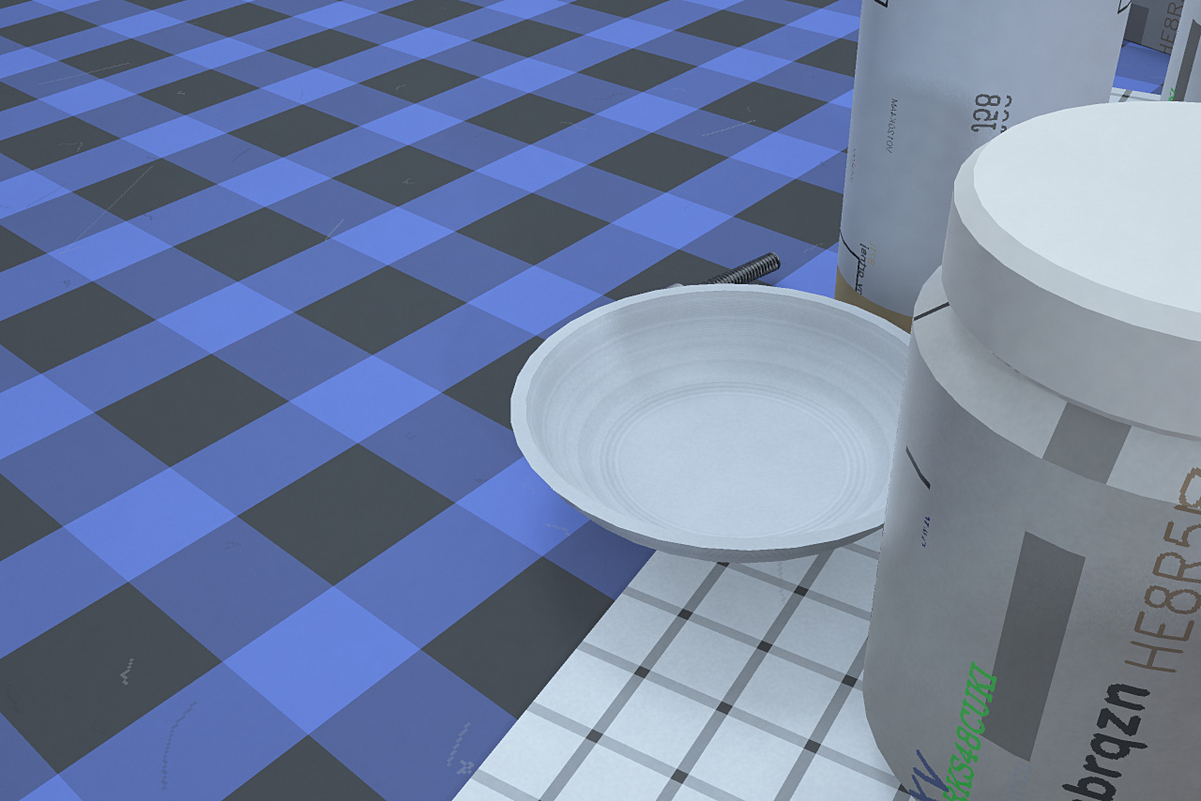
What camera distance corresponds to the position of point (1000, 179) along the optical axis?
0.473 ft

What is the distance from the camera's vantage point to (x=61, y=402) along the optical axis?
27.8cm

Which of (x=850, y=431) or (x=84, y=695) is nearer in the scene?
(x=84, y=695)

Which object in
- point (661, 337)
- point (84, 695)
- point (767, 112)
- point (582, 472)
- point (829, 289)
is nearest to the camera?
point (84, 695)

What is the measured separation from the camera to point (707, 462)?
24.6cm

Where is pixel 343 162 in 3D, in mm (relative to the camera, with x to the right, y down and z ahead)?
(-80, -74, 380)

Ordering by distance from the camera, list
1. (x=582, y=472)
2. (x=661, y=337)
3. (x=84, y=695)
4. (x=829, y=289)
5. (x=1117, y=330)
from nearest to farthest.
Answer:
(x=1117, y=330) < (x=84, y=695) < (x=582, y=472) < (x=661, y=337) < (x=829, y=289)

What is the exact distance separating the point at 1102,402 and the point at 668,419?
0.136 metres

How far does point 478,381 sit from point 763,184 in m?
0.124

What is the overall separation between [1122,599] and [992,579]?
0.015 meters

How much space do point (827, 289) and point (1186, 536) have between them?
0.610 feet

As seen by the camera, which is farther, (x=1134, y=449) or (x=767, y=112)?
(x=767, y=112)

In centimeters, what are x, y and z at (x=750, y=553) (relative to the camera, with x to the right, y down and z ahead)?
(2.5, 2.6, 20.4)

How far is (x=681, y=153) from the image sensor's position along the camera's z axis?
0.378 metres

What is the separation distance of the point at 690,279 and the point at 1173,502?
0.197m

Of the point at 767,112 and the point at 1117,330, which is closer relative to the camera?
the point at 1117,330

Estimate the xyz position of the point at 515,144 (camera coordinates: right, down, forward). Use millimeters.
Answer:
(-27, -81, 387)

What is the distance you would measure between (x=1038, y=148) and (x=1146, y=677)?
6.5cm

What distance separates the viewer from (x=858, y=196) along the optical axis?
0.267m

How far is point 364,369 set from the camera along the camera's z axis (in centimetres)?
28.6

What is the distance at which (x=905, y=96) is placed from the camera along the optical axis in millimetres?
244

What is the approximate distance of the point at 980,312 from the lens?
13.8 centimetres

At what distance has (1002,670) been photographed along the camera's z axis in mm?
152
